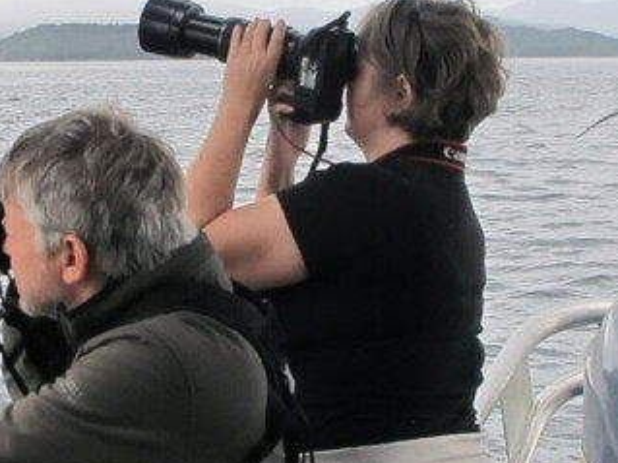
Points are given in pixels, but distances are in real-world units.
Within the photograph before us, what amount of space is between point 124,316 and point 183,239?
11 cm

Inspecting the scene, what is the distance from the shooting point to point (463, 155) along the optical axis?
2.31m

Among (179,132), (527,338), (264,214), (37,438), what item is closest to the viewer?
(37,438)

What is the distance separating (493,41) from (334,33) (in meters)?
0.21

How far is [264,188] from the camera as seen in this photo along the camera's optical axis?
2448mm

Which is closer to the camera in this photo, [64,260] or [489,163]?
[64,260]

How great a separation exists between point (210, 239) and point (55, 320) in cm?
24

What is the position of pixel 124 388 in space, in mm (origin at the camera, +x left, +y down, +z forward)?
(188, 161, 1762)

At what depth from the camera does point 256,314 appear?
1.88 meters

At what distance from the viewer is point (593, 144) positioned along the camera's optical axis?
1874cm

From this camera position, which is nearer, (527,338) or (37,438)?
(37,438)

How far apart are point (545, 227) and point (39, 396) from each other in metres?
10.4

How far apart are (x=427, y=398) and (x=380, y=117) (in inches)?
14.6

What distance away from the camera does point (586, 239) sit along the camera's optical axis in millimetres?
11392

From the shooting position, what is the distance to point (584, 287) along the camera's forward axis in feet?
31.5

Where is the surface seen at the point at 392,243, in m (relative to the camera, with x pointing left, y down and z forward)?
(-0.10, 0.01, 2.12)

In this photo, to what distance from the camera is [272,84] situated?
2356 mm

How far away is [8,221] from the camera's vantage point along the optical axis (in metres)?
1.90

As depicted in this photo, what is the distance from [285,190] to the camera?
6.97 feet

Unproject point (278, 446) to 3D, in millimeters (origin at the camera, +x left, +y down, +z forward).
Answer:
(34, 235, 1874)

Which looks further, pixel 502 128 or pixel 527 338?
pixel 502 128

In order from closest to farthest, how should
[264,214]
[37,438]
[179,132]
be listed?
[37,438] < [264,214] < [179,132]

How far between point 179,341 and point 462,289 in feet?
1.71
